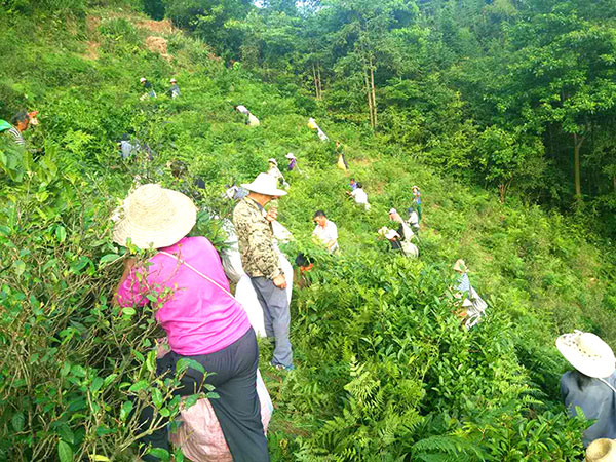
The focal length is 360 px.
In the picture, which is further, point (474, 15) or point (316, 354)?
point (474, 15)

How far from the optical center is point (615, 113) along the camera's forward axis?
13609mm

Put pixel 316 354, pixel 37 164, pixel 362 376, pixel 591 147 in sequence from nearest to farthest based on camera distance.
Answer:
pixel 37 164 < pixel 362 376 < pixel 316 354 < pixel 591 147

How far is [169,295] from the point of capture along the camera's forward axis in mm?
1648

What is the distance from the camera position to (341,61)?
19.4 metres

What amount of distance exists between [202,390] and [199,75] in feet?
58.7

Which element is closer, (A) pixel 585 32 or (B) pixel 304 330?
(B) pixel 304 330

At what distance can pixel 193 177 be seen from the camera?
12.5ft

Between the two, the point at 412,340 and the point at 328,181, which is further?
the point at 328,181

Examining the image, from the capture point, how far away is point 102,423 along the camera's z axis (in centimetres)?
120

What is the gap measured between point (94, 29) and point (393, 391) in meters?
20.4

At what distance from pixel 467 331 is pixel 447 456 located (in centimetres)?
123

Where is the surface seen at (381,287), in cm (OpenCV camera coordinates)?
(74, 58, 367)

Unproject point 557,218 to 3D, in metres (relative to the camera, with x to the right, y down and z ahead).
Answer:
(9.41, -0.48, 13.64)

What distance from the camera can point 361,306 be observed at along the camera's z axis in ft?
11.4

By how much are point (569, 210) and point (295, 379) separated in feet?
52.8

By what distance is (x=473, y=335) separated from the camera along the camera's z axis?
3020 millimetres

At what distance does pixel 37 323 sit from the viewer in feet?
4.37

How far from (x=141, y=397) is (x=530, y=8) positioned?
20561mm

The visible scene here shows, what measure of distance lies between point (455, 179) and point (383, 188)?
14.7 feet

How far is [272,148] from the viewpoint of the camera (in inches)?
474

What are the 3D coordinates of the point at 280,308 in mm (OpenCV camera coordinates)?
(-254, 724, 3383)

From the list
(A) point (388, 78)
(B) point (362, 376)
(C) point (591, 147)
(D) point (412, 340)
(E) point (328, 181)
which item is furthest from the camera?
(A) point (388, 78)
